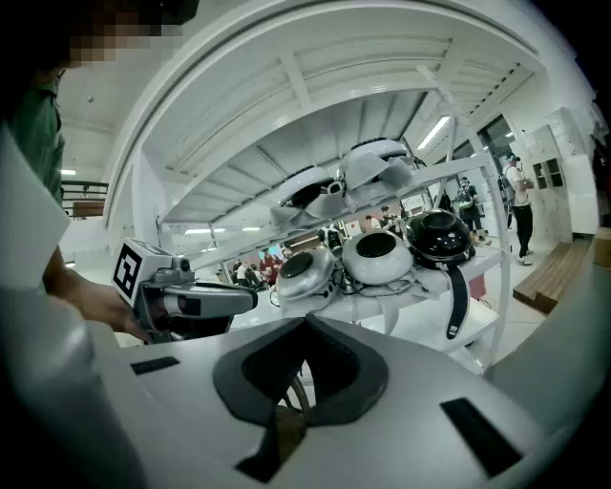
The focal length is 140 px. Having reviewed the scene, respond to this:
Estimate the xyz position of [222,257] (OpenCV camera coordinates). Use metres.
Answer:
(-0.405, 0.058, 0.639)

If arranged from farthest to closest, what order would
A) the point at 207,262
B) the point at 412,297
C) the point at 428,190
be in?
the point at 428,190 > the point at 207,262 > the point at 412,297

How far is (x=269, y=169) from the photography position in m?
0.868

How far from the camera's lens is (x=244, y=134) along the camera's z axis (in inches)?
57.63

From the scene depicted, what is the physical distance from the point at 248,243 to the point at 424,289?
71.4 cm

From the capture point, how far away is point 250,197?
1160 millimetres

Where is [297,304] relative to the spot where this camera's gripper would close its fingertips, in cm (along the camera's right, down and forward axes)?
(-3.2, 19.5, 47.5)

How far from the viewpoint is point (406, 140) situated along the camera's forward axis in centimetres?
83.8

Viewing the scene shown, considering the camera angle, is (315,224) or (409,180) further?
(315,224)

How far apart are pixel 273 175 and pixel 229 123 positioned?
109.9 centimetres

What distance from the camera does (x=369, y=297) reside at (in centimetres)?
54.1

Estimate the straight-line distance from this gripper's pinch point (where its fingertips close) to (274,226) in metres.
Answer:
0.426

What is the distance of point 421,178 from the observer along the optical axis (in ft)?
1.319

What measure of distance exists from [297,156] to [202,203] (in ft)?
2.491

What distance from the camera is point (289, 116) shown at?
1.569 ft

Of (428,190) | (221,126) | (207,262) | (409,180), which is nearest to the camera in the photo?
(409,180)

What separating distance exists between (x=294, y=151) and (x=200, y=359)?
0.933 metres

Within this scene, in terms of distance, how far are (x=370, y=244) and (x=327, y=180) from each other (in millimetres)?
324

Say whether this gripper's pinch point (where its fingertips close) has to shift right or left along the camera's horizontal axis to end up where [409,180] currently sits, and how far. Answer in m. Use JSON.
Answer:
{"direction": "right", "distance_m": 0.323}

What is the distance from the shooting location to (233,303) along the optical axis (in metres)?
0.145

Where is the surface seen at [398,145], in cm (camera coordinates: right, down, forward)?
(35.8, -38.9, 43.9)

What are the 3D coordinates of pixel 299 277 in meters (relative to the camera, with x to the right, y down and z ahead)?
(-0.031, 0.137, 0.603)

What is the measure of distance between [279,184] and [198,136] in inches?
49.74

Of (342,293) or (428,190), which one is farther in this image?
(428,190)

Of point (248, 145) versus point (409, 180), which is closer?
point (409, 180)

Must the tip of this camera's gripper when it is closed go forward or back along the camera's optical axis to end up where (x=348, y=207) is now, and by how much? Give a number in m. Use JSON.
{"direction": "forward", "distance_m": 0.353}

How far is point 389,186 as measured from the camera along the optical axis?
433 millimetres
